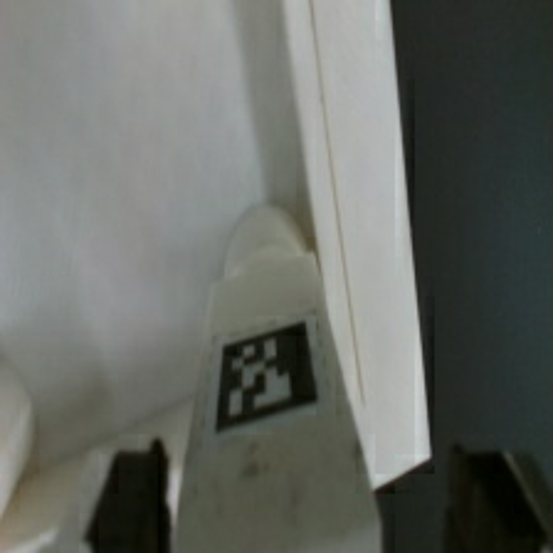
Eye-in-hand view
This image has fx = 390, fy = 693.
What's the 3D distance the spot at pixel (16, 314) to the spot at pixel (344, 408)?
A) 6.5 centimeters
B) 13.6 centimeters
B
how far is it the spot at pixel (255, 265) to the spot at pixel (332, 250)
A) 2.4 centimeters
B) 3.6 centimeters
A
Find the distance between the spot at pixel (16, 314) and the camera.
A) 9.5 centimeters
B) 15.0 centimeters
B
I want the depth gap: how far behind the spot at pixel (265, 272) is the spot at pixel (20, 403)?
A) 2.1 centimeters
B) 6.9 centimeters
C) 3.8 centimeters
C
depth of the spot at pixel (255, 265)
A) 7.1 centimeters
B) 12.0 centimeters
C) 20.2 centimeters
B
Is the distance from the camera to the spot at pixel (332, 250) greater than the distance to the spot at pixel (104, 388)?
A) Yes
B) No
B
The spot at pixel (344, 408) is how far from the camera?
A) 7.5 centimeters
B) 11.7 centimeters
A
Checking: how far is the spot at pixel (20, 403) from the spot at pixel (104, 388)?
A) 5.1 centimeters
B) 3.1 centimeters
C) 8.3 centimeters
B
